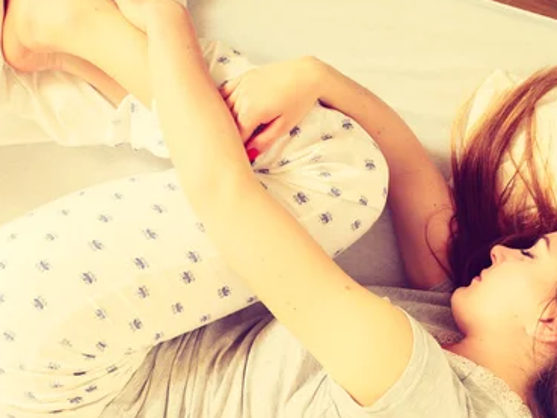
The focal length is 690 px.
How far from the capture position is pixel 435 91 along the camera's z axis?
3.12 feet

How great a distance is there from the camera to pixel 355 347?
63cm

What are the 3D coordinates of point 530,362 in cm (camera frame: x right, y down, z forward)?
(27, 16, 72)

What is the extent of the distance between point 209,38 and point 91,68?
0.16 meters

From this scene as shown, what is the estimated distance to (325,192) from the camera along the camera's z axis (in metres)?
0.76

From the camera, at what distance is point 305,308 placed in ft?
2.15

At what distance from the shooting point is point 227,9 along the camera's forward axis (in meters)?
0.93

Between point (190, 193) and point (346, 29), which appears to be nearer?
point (190, 193)

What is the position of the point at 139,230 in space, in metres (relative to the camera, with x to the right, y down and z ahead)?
(-0.14, 0.02, 0.73)

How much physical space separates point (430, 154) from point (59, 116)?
0.48 metres

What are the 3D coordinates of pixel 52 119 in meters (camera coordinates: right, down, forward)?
(-0.27, -0.11, 0.86)

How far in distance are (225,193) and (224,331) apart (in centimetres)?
25

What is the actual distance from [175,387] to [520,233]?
45 centimetres

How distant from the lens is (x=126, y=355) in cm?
76

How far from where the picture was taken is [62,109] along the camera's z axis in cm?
85

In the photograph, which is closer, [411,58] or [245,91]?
[245,91]

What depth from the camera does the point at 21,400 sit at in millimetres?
750

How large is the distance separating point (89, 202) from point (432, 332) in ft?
1.34

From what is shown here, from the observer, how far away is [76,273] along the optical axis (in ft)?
2.33

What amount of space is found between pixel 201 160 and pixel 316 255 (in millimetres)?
144
